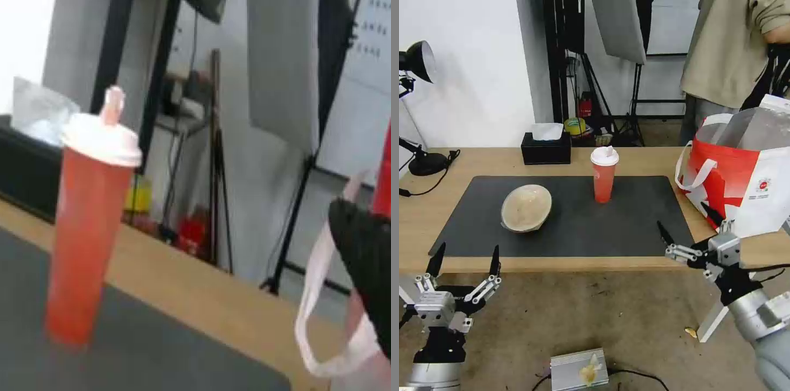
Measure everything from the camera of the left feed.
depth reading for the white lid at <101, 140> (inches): 15.7
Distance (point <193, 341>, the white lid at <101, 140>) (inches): 10.0
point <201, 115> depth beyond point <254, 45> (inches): 16.4
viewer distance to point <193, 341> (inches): 21.9
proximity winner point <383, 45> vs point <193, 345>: point <193, 345>
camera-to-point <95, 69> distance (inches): 41.9
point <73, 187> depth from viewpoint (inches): 15.9
